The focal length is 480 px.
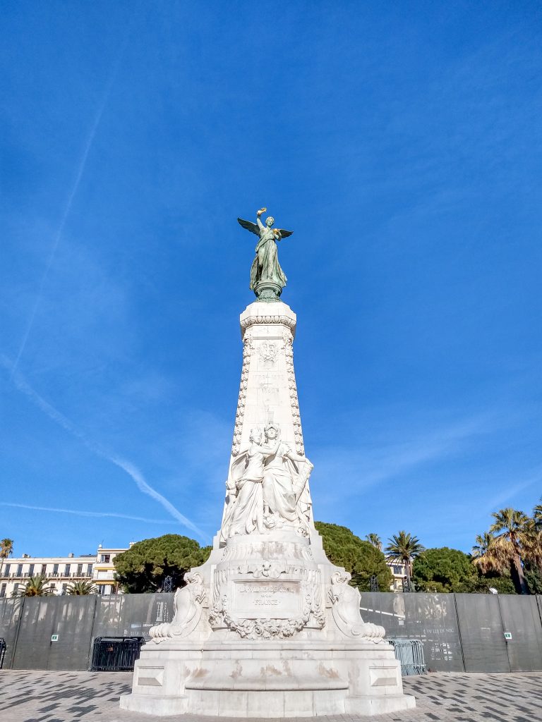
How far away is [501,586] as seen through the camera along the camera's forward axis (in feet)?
125

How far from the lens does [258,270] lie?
16047 millimetres

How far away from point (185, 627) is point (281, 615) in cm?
205

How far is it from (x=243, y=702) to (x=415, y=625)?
10521 mm

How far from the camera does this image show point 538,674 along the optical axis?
15250 mm

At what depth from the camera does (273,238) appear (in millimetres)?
16297

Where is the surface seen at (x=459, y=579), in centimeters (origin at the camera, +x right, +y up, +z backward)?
(1701, -1982, -4372)

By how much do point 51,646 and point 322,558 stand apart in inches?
454

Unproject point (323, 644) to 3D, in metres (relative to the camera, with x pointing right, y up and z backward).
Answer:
(1.01, -5.46, -9.30)

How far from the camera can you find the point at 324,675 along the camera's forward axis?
882 centimetres

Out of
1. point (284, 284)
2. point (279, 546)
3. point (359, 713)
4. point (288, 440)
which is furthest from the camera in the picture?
point (284, 284)

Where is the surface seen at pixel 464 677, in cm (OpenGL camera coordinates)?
(565, -929, -1416)

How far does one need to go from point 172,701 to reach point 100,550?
66.9 m

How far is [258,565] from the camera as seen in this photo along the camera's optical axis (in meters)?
9.68

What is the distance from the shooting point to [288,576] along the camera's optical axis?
9.66m

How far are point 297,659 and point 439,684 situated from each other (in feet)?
19.2

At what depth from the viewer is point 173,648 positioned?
9312 millimetres

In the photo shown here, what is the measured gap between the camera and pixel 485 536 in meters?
35.2

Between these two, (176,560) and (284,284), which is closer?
(284,284)

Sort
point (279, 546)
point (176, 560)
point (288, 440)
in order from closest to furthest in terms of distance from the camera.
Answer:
point (279, 546) < point (288, 440) < point (176, 560)

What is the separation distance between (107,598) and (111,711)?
9.54 meters

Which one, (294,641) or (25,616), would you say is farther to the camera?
(25,616)

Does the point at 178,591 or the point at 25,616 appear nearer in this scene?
the point at 178,591
